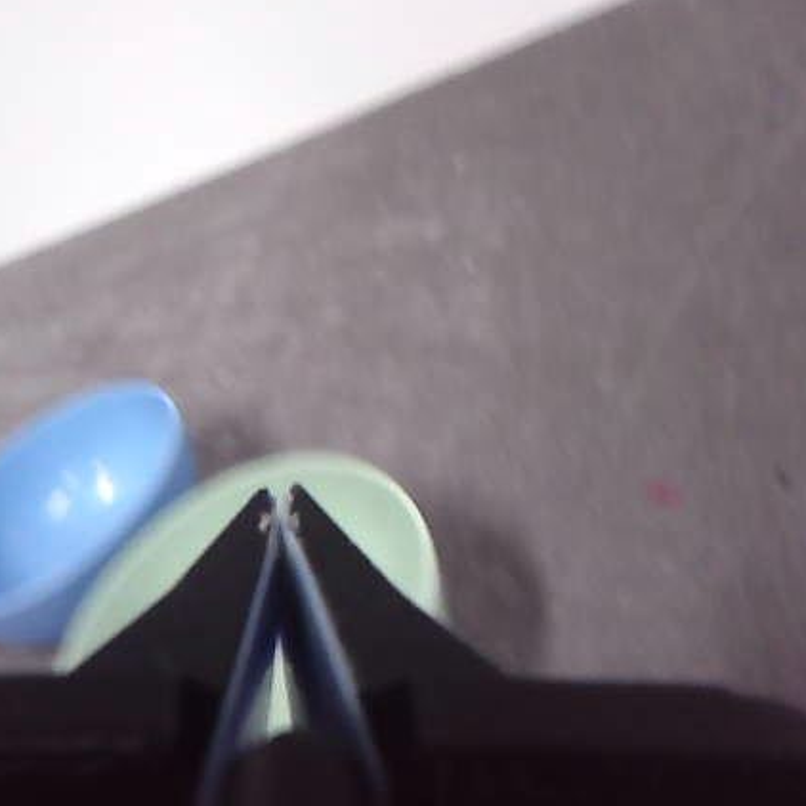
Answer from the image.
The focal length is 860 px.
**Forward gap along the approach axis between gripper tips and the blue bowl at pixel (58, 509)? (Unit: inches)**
about 11 in

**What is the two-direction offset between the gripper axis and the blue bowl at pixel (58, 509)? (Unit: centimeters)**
12 cm left, then 18 cm down

